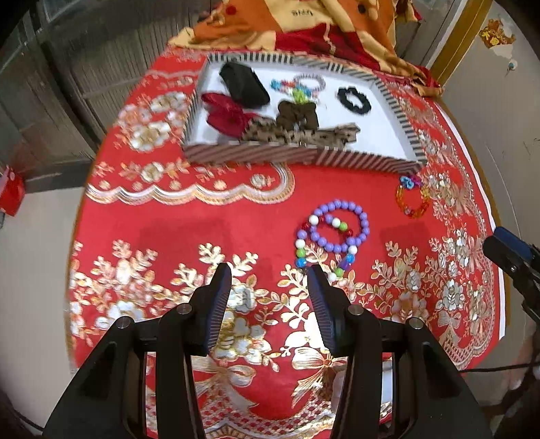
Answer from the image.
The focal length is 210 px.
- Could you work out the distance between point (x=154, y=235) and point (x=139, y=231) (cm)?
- ~2.0 centimetres
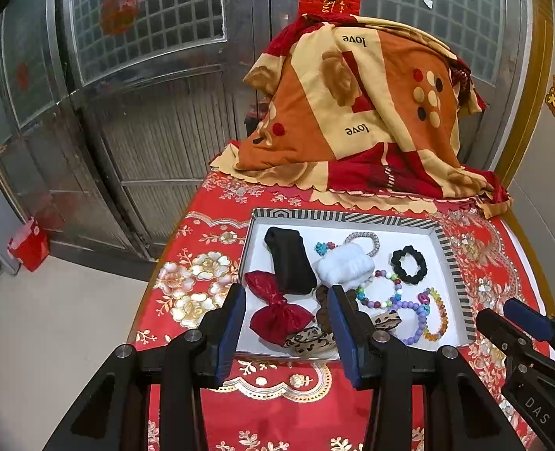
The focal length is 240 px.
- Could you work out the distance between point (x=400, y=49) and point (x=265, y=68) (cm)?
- ~34.1 centimetres
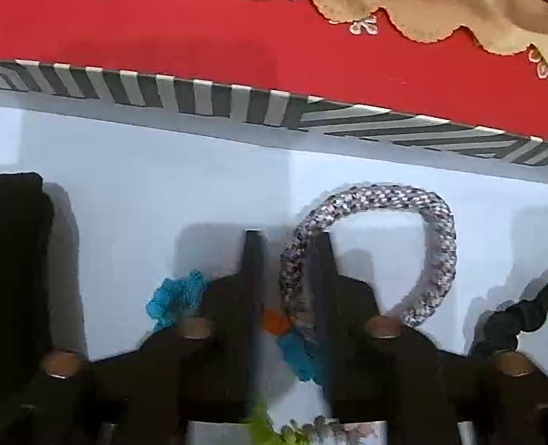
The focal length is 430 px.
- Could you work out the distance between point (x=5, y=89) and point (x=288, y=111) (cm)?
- ~9.4 centimetres
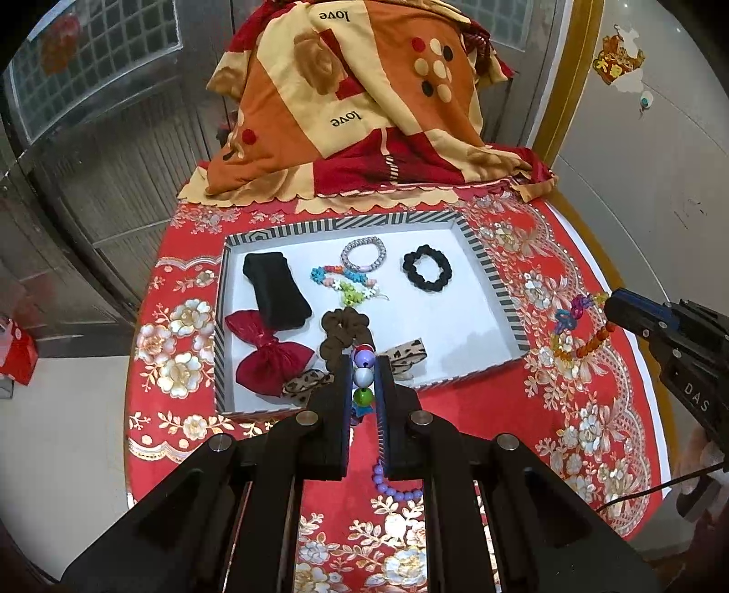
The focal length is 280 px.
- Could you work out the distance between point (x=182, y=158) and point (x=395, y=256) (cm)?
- ~65.3 centimetres
